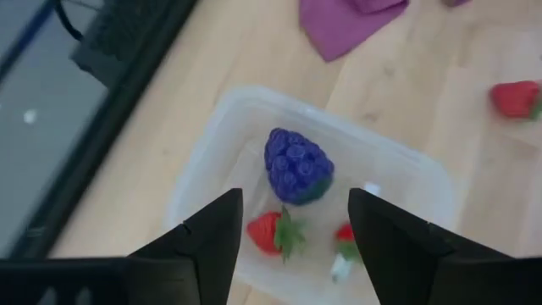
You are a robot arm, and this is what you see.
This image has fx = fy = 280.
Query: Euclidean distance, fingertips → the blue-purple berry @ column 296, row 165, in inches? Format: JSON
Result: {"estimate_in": 3}
